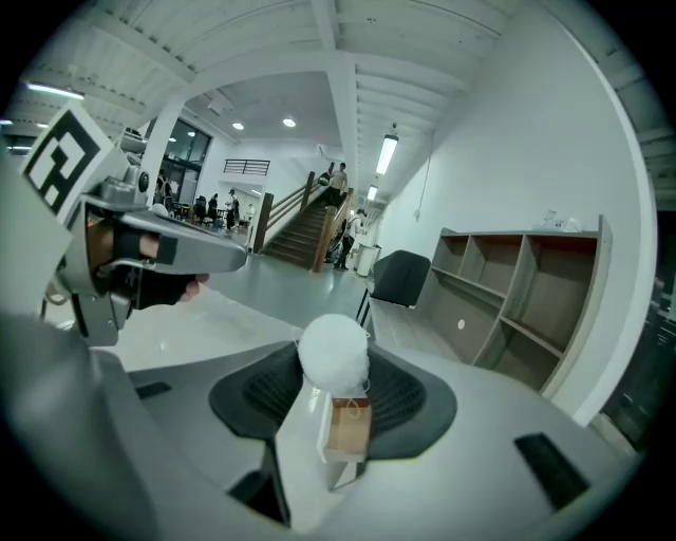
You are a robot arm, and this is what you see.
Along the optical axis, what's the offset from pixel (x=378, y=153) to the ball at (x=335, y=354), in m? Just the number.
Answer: -2.57
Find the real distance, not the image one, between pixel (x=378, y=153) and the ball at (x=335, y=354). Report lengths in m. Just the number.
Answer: 3.50
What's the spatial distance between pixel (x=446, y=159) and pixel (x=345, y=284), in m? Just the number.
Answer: 2.31
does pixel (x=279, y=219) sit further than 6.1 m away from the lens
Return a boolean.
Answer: False
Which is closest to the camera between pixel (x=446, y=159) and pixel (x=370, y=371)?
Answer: pixel (x=370, y=371)
